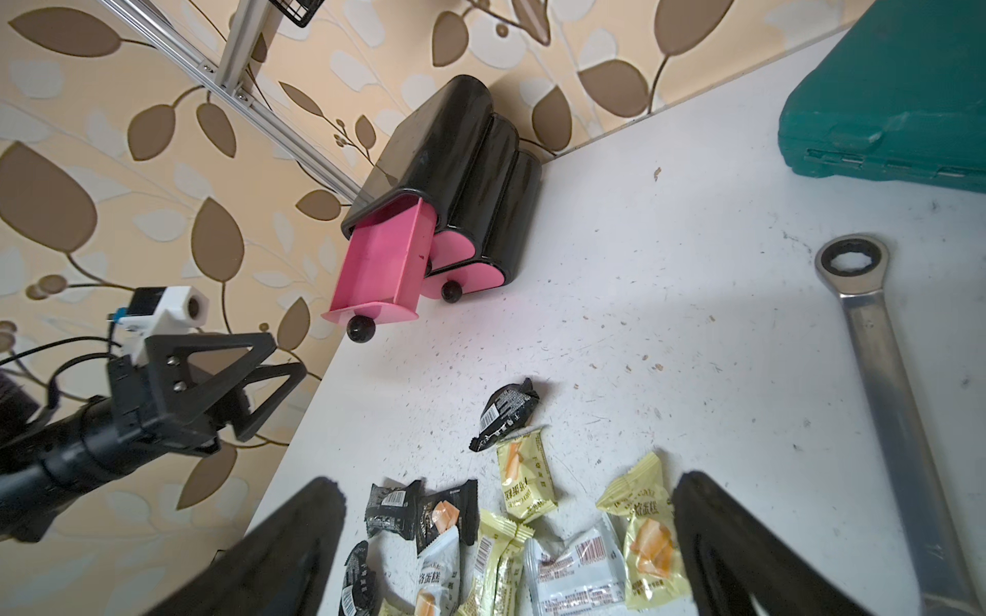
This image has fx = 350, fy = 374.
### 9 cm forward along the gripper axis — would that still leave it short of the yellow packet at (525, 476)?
yes

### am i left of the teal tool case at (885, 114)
yes

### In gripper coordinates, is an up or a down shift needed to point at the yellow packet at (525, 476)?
down

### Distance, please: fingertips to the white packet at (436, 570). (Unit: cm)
27.3 cm

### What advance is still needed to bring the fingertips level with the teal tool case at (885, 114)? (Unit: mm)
180 mm

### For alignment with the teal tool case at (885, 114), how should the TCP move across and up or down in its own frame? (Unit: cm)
right 23.9 cm and up 9.0 cm

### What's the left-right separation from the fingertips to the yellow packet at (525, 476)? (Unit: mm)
right 21 mm

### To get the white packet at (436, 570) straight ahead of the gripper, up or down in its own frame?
down

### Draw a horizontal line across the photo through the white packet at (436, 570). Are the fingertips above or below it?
above

